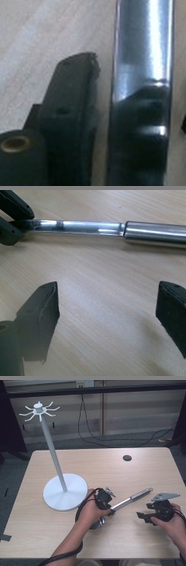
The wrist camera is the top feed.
Between the spot at pixel (101, 0) and the spot at pixel (132, 137), the lens is nearest to the spot at pixel (132, 137).
From where the picture was taken, the ladle located at (146, 11) is about 90 millimetres away.
The camera sees the spot at pixel (156, 7) at a depth of 90 millimetres.
